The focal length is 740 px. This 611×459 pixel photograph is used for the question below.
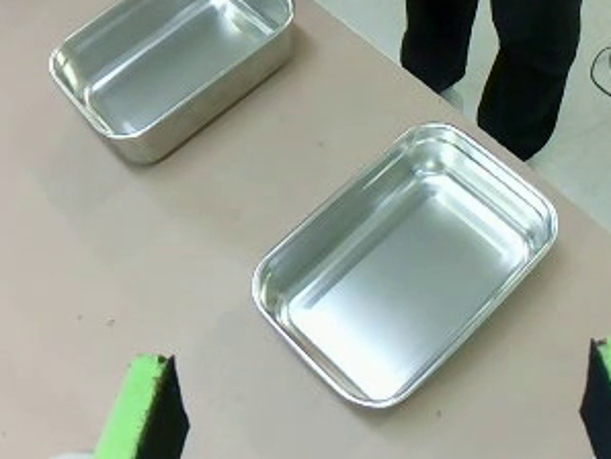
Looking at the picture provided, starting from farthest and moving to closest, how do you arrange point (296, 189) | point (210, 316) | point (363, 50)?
point (363, 50) > point (296, 189) > point (210, 316)

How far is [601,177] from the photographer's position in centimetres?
150.3

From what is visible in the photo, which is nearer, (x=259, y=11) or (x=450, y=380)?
(x=450, y=380)

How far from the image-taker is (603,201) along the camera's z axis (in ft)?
4.853

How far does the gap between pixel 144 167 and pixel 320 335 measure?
0.196 m

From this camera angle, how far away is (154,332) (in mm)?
515

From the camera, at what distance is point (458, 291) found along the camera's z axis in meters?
0.508

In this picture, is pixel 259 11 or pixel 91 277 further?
pixel 259 11

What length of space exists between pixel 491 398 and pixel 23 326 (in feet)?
1.115

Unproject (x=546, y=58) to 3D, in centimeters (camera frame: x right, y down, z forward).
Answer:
(39.9, -28.1, 115.6)

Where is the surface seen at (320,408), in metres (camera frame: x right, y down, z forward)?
(0.009, 0.119, 0.480)

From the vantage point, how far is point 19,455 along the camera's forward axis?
485 millimetres

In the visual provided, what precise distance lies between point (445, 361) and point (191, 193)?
0.747ft

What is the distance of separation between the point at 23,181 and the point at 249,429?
10.98 inches

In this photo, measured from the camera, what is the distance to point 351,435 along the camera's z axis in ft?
1.545

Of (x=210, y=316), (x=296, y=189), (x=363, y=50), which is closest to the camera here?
(x=210, y=316)

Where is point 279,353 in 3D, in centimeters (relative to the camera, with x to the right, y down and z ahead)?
(-1.8, 8.5, 49.9)

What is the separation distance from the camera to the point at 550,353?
1.570 feet

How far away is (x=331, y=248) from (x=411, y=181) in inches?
3.04

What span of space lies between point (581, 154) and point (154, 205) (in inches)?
47.80

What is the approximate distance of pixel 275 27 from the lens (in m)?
0.600

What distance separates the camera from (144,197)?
56.3 centimetres
